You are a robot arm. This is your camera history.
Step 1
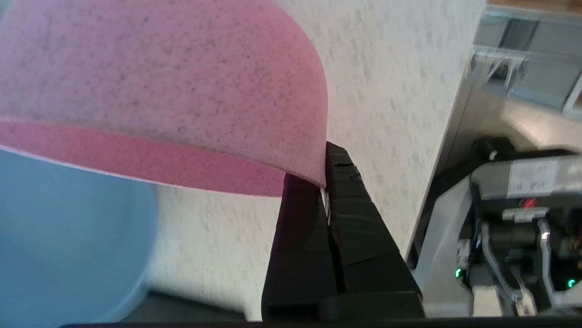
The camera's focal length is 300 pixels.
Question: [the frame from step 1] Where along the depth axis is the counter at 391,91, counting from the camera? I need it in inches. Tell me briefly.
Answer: Estimated at 6.1 inches.

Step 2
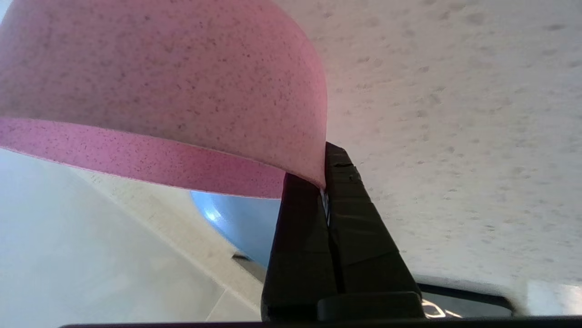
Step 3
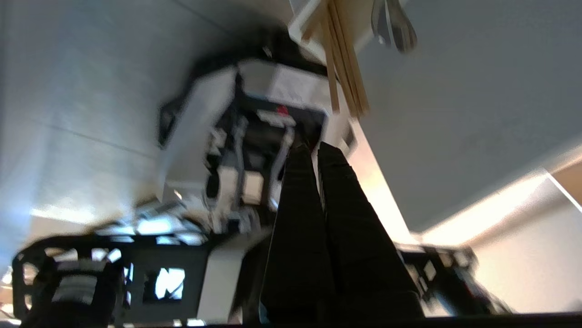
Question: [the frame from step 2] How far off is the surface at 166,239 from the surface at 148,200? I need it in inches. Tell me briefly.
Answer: 3.2 inches

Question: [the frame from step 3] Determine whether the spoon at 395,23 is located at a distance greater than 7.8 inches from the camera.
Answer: Yes

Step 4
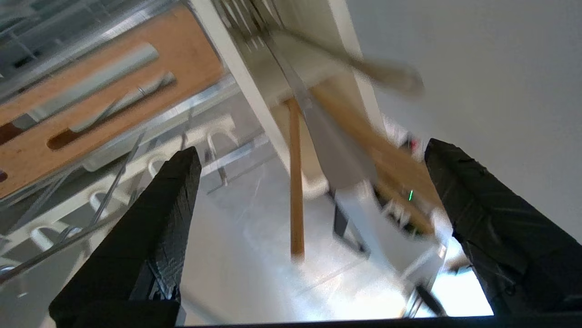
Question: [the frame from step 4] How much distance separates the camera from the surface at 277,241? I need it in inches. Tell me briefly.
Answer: Estimated at 40.7 inches.

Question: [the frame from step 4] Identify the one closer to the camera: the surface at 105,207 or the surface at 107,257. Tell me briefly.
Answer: I'd say the surface at 107,257.

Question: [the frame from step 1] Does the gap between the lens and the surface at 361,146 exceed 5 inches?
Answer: Yes

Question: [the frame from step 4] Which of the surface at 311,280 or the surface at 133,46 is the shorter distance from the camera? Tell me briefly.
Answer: It's the surface at 133,46.

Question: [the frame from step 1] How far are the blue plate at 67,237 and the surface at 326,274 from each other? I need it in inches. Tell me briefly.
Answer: They're about 10.0 inches apart.

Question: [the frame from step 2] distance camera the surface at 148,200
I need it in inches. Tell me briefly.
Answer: It's roughly 20.7 inches from the lens.

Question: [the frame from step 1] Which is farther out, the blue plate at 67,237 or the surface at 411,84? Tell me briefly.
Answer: The more distant is the blue plate at 67,237.

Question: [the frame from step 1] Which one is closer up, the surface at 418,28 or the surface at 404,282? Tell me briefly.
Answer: the surface at 404,282

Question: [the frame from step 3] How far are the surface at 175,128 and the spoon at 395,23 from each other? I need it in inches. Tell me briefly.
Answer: Somewhere around 25.9 inches.

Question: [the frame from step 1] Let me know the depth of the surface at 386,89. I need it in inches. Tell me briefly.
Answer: It's 6.1 inches away.

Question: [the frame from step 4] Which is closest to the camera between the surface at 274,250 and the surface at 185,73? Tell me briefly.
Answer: The surface at 185,73, I think.

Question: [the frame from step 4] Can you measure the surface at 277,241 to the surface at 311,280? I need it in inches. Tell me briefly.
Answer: Looks like 10.6 inches.

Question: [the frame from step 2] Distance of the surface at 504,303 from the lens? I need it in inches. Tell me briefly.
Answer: 8.2 inches from the camera.

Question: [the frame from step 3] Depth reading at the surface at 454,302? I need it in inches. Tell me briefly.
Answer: Somewhere near 21.9 inches.

